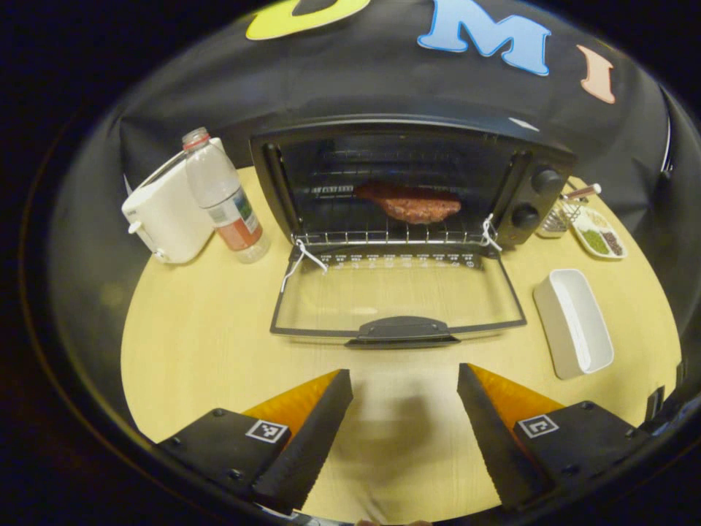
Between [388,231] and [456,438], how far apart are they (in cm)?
28.2

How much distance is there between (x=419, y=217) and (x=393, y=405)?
0.23 metres

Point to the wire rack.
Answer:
[390, 235]

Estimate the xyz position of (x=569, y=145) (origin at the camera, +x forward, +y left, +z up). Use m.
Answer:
(0.365, -0.610, 0.413)

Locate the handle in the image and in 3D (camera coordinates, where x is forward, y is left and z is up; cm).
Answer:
(401, 329), at (19.7, -4.4, -6.7)

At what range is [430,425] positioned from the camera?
6.57 inches

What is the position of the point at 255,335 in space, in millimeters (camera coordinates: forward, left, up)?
(259, 120, -98)

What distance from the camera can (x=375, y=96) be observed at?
15.27 inches

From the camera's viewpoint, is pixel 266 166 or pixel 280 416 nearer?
pixel 280 416

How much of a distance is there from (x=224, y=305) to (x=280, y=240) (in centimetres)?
14.0

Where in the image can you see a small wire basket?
(556,219)

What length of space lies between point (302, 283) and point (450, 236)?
19.5 cm

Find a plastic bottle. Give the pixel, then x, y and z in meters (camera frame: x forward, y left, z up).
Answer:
(222,196), at (0.239, 0.157, 0.088)

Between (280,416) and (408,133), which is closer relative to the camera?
(280,416)

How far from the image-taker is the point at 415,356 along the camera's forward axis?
0.22 metres

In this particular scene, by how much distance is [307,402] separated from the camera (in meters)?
0.10

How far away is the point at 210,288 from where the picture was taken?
0.32 meters

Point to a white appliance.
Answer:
[163,212]

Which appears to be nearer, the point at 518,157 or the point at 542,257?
the point at 518,157

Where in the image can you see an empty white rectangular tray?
[572,321]

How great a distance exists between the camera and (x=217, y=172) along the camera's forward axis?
0.22m

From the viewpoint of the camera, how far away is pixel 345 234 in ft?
0.95

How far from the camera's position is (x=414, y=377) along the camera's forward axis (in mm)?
204
